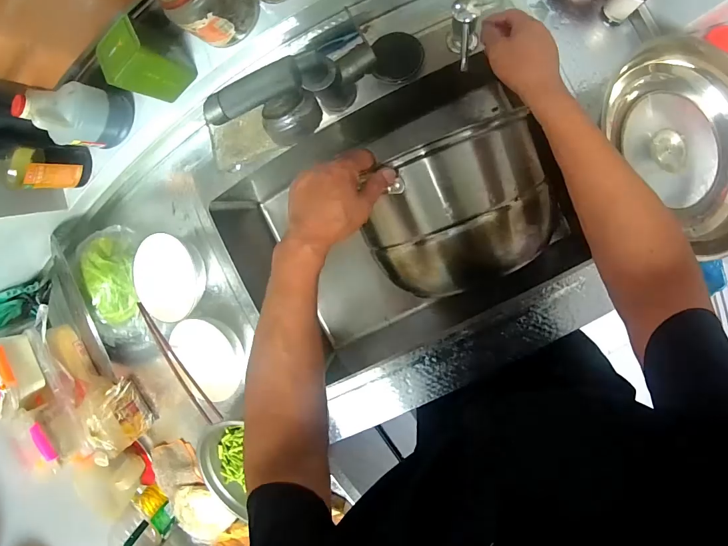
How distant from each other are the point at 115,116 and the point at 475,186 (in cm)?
54.5

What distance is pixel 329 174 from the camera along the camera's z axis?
0.421 meters

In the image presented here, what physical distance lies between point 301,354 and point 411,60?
0.434 metres

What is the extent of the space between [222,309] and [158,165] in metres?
0.287

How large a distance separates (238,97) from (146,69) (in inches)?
10.57

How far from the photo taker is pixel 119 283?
0.594 m

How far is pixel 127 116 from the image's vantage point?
53.3 centimetres

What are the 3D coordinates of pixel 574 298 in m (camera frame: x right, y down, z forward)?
(0.317, 0.039, 0.563)

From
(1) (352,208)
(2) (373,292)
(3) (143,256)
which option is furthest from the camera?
(2) (373,292)

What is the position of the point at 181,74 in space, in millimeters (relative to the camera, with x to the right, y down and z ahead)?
(-273, -269, 488)

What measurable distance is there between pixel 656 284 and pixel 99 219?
0.964 m

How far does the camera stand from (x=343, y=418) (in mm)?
661

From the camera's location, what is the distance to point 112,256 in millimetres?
585

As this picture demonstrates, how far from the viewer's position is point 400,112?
2.437ft

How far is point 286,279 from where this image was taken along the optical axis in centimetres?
39.3

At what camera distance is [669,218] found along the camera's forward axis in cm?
27.8

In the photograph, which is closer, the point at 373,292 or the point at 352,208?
the point at 352,208

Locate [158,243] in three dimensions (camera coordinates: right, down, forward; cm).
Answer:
(-33.2, -4.6, 59.3)

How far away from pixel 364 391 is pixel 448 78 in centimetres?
58.1

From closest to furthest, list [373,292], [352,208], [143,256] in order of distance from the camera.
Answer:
[352,208]
[143,256]
[373,292]

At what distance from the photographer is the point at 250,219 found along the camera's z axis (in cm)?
78.9
